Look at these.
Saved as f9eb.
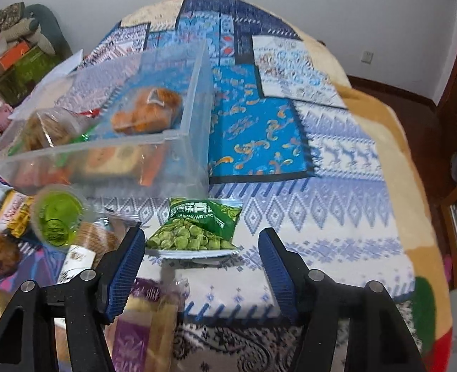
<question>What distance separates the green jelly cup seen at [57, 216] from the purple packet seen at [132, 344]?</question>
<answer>Around 113 mm</answer>
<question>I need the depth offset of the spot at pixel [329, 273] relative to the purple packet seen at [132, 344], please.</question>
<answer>Around 35 mm</answer>
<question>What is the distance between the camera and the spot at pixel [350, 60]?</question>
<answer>Around 1157 mm</answer>
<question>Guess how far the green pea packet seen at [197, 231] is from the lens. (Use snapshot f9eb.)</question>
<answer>Around 133 mm</answer>
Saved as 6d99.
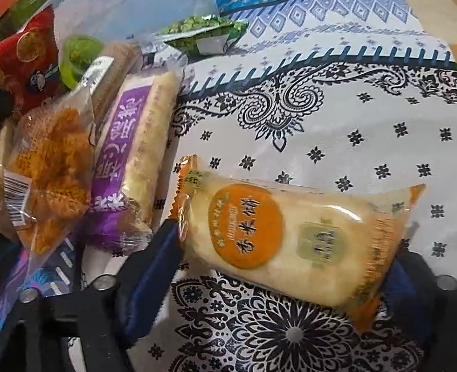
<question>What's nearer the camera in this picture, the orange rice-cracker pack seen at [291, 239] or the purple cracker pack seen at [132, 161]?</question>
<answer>The orange rice-cracker pack</answer>
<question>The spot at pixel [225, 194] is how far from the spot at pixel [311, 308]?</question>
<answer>Around 58 mm</answer>
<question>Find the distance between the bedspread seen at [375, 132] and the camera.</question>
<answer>Around 119 mm</answer>
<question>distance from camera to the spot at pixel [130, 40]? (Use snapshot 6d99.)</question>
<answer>Around 242 mm</answer>
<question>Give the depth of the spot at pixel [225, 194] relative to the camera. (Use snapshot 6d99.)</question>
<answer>Around 109 mm</answer>
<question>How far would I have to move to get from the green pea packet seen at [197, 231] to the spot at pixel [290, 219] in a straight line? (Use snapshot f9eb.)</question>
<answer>Around 71 mm</answer>
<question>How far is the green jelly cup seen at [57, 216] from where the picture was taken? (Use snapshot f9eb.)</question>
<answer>Around 133 mm</answer>
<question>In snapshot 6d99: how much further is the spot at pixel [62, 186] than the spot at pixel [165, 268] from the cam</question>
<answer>Around 23 mm</answer>
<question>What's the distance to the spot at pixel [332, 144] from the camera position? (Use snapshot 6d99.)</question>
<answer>Around 126 mm</answer>
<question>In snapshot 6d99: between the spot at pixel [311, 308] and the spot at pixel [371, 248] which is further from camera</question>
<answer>The spot at pixel [311, 308]</answer>
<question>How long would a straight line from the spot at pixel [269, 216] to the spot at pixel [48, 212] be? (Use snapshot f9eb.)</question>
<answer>Around 174 mm</answer>
